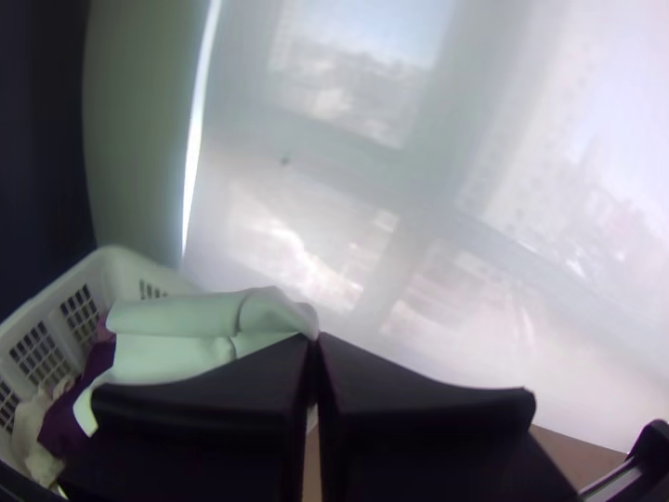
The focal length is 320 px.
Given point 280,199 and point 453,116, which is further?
point 280,199

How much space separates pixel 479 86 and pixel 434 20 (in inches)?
5.48

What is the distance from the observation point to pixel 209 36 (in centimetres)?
54.6

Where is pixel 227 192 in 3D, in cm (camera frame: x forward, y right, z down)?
(73.9, -25.9, -14.2)

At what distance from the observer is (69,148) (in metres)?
0.786

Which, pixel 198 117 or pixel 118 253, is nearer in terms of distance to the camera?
pixel 118 253

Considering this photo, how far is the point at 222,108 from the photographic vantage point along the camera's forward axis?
2.066ft

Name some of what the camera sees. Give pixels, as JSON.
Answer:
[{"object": "white cloth", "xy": [213, 321]}]

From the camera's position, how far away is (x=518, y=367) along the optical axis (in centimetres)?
71.3

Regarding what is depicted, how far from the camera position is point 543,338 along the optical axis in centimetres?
65.1

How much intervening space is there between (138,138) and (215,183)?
30.0 centimetres

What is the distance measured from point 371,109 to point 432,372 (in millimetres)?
681

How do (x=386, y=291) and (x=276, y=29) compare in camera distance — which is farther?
(x=386, y=291)

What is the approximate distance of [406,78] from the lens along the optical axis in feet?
1.634

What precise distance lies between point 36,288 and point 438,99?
4.652 ft

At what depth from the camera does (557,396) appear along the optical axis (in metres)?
0.709

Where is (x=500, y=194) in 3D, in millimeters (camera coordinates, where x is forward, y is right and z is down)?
(547, 317, -107)

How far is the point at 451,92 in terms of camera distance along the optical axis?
19.14 inches
